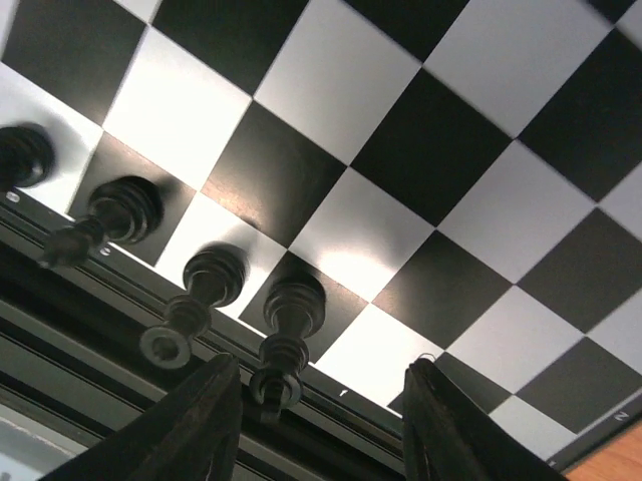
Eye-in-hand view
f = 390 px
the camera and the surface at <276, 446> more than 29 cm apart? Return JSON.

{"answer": false}

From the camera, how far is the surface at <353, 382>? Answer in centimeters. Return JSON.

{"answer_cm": 14.0}

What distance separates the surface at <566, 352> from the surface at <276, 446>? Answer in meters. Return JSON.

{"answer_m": 0.130}

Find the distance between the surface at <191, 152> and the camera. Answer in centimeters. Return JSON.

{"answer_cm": 11.2}

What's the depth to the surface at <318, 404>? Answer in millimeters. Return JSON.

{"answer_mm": 191}

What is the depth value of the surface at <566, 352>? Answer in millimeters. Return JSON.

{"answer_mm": 129}

